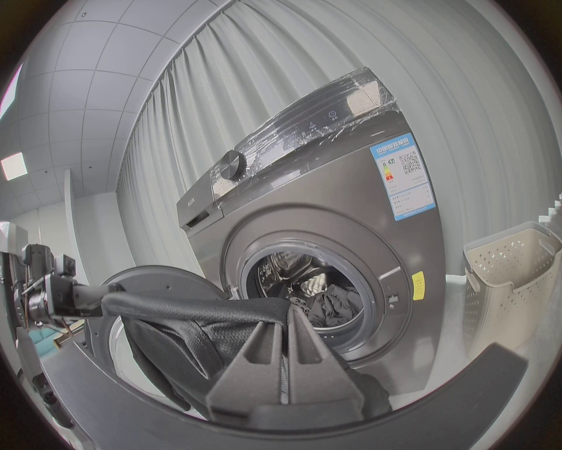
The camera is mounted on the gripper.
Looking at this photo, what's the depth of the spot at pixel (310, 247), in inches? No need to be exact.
Depth: 10 inches.
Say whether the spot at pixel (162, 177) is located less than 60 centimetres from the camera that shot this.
no
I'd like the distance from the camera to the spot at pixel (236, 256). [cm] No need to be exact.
Close to 37 centimetres.
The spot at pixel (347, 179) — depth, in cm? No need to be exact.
Looks like 21 centimetres.
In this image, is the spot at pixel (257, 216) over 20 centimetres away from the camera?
yes
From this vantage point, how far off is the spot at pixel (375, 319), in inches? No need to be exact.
9 inches from the camera.
